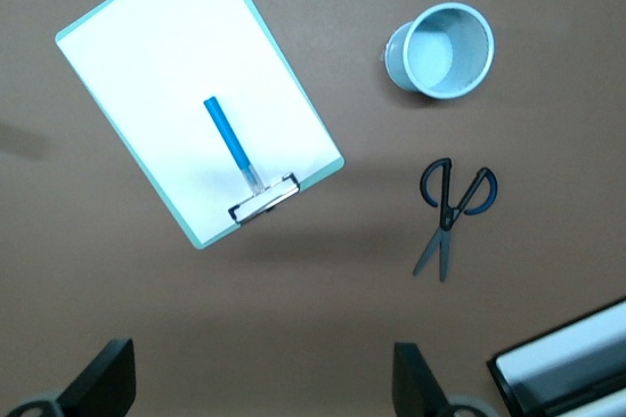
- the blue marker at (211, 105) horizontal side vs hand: Left
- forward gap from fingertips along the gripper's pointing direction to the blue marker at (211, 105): 371 millimeters
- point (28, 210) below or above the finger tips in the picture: Above
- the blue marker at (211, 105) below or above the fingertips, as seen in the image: Above
